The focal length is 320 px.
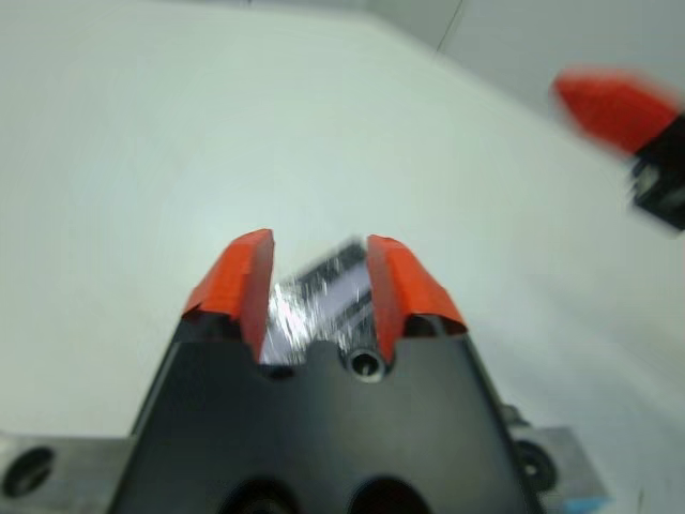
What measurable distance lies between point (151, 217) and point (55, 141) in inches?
3.32

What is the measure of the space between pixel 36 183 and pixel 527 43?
826 millimetres

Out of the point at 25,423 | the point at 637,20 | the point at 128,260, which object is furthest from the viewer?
the point at 637,20

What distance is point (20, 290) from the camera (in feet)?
0.481

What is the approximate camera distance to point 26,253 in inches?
6.19

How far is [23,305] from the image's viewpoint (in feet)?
0.469

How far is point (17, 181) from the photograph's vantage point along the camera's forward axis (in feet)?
0.585

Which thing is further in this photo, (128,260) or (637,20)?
(637,20)

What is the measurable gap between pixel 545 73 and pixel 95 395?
851 mm

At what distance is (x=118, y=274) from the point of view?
0.545ft

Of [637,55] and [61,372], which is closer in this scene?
[61,372]

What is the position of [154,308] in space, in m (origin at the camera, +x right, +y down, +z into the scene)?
(-0.085, 0.020, 0.163)

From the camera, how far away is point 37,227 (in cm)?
16.8

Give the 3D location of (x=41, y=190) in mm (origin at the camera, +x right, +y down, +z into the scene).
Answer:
(-159, -45, 180)

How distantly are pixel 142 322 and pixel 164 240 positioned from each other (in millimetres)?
54

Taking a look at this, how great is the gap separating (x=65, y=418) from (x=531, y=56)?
2.850 feet

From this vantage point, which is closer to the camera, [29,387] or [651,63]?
[29,387]

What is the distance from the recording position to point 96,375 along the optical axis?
0.450 ft

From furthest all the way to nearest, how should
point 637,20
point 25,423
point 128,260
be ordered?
point 637,20
point 128,260
point 25,423

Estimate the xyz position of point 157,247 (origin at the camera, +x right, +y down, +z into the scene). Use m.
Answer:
(-0.094, -0.012, 0.184)

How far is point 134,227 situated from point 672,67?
84.1 centimetres

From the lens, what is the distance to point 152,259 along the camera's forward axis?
0.178 meters

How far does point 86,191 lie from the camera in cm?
19.0
